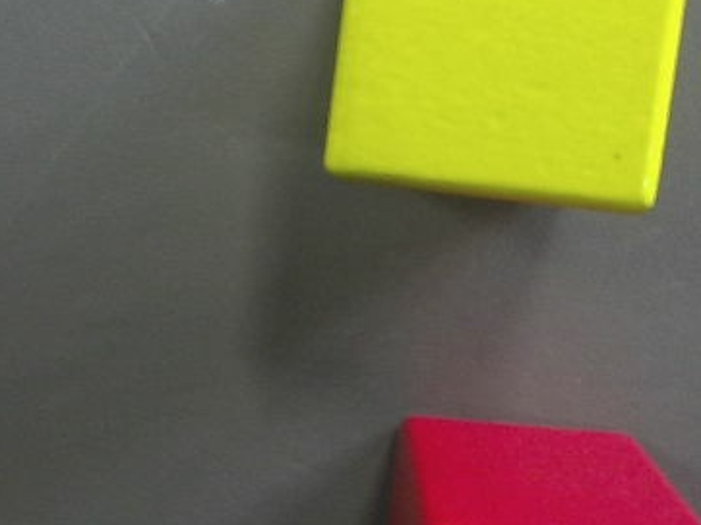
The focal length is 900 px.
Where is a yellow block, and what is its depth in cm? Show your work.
Location: (512, 33)
Edges: (343, 10), (679, 52)
Size in the image = √((679 - 343)² + (52 - 10)²) = 339 px
Physical size ≈ 4.9 cm
Distance from the camera = focal length · physical size / size in the image = 900 · 4.9 / 339 = 13.0 cm
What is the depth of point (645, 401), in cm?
18.4
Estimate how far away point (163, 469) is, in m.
0.18
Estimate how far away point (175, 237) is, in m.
0.18
